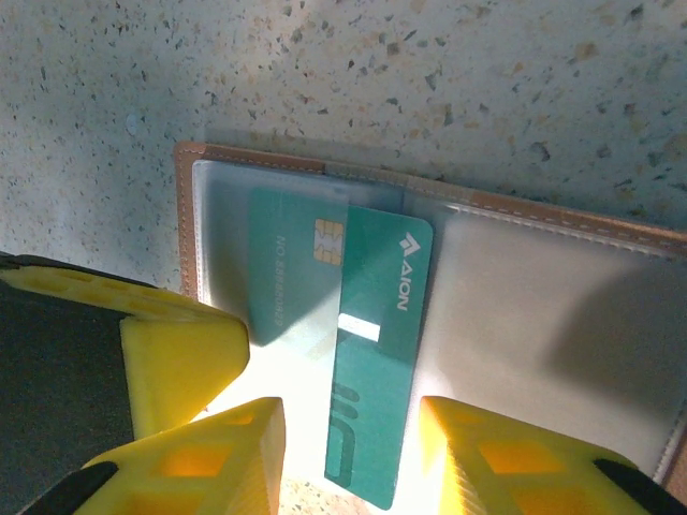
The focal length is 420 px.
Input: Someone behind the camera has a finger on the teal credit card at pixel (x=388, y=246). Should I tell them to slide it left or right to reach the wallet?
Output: Right
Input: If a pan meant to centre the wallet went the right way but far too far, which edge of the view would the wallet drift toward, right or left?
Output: Left
